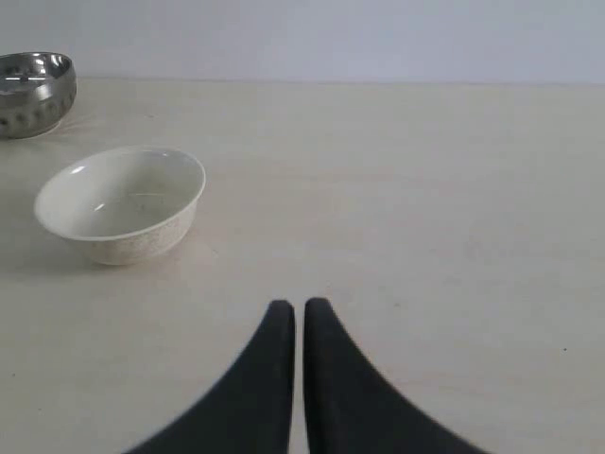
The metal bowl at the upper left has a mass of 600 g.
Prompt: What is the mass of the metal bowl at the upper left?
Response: The mass of the metal bowl is 600 g.

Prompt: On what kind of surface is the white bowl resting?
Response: On a pale tabletop.

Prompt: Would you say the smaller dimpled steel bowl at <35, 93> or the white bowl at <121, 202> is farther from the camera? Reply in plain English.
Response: The smaller dimpled steel bowl lies farther out.

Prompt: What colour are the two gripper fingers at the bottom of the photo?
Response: The two gripper fingers are black.

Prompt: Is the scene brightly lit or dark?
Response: The scene is brightly lit.

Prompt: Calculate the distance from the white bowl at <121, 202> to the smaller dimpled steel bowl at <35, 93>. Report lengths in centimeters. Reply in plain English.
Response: Roughly 18.7 cm in a straight line.

